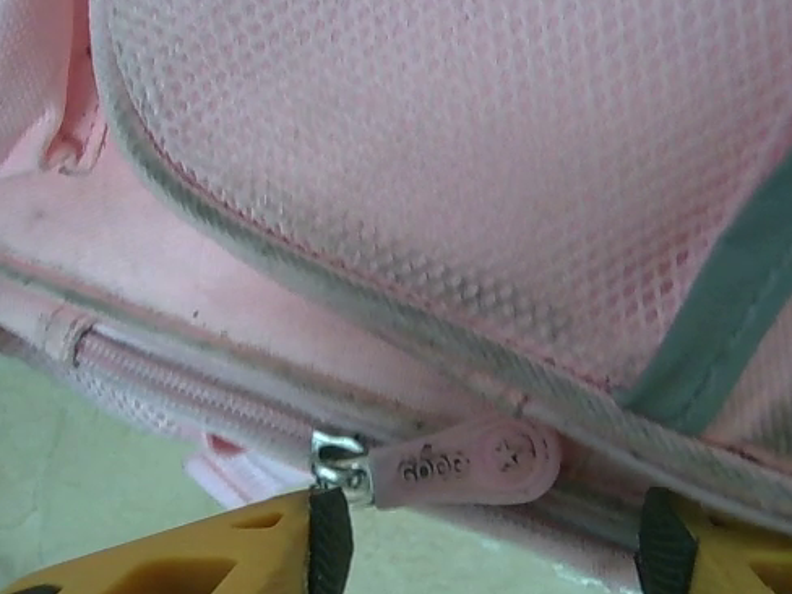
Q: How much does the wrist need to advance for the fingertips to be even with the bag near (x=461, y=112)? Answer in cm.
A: 0.8 cm
